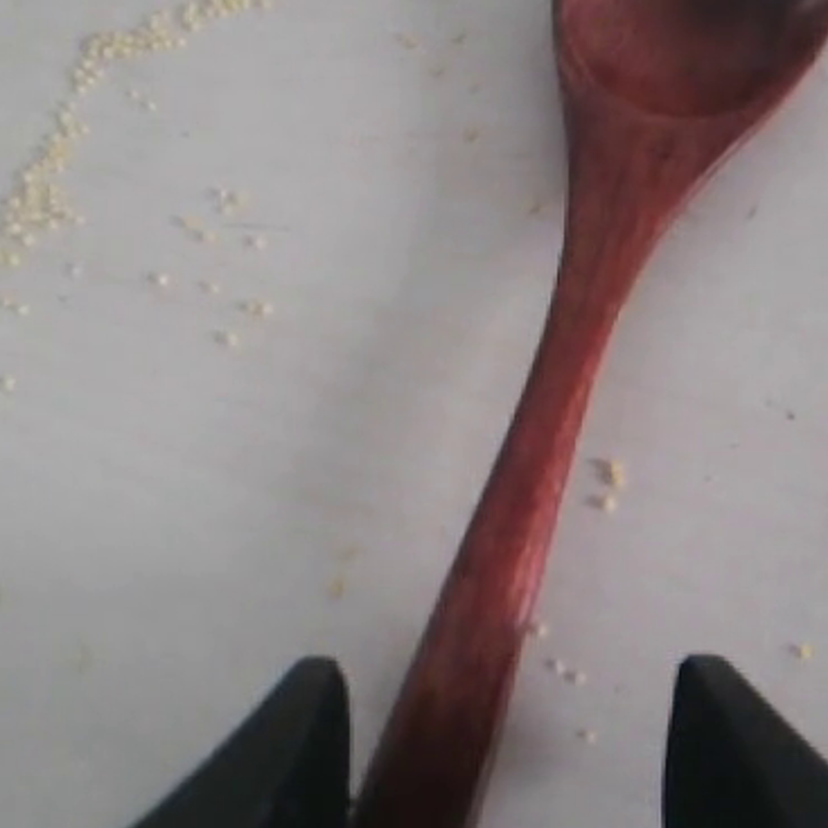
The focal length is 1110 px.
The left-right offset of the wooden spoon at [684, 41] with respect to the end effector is 2.5 cm right.
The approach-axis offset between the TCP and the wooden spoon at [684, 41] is 6.7 cm.
